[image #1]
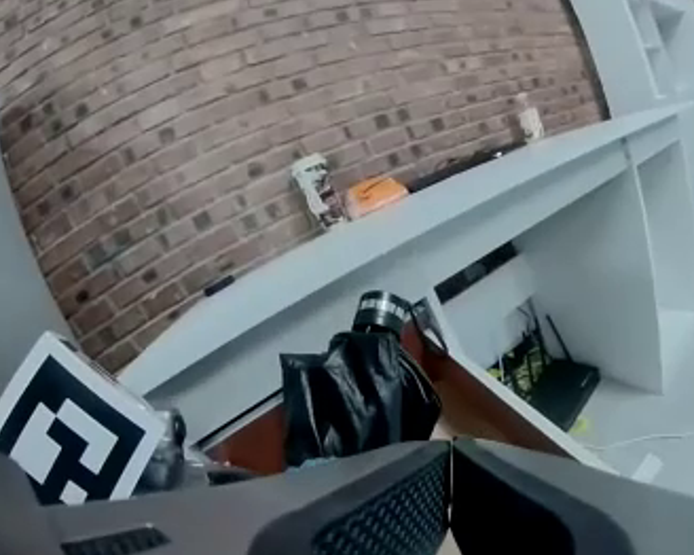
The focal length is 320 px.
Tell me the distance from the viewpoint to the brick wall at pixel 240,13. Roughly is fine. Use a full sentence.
Seen from the camera, the brick wall at pixel 240,13 lies at a depth of 760 millimetres.
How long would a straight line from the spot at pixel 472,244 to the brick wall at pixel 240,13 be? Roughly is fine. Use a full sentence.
Between the spot at pixel 472,244 and the brick wall at pixel 240,13, the distance is 906 millimetres.
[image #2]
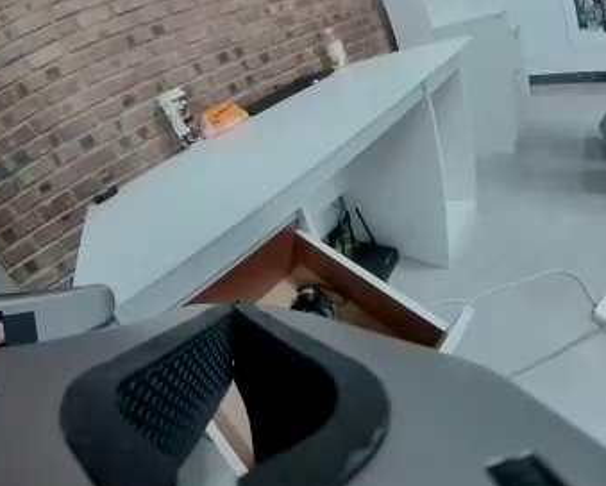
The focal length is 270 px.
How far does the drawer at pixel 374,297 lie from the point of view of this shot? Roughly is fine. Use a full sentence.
The camera sees the drawer at pixel 374,297 at a depth of 425 millimetres.
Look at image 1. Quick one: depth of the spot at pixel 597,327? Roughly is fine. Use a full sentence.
The distance from the camera to the spot at pixel 597,327 is 688 millimetres.
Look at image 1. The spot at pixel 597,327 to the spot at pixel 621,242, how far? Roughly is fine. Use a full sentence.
The estimated distance from the spot at pixel 621,242 to the spot at pixel 597,327 is 289 millimetres.
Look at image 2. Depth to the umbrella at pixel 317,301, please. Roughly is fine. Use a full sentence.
The estimated depth of the umbrella at pixel 317,301 from the camera is 462 millimetres.
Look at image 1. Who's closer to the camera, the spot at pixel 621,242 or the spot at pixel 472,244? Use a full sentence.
Between the spot at pixel 621,242 and the spot at pixel 472,244, the lens is nearest to the spot at pixel 472,244.
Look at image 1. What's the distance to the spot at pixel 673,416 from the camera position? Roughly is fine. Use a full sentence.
Relative to the camera, the spot at pixel 673,416 sits at a depth of 481 millimetres.
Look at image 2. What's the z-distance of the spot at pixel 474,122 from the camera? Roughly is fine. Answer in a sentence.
The distance between the camera and the spot at pixel 474,122 comes out to 1348 millimetres.
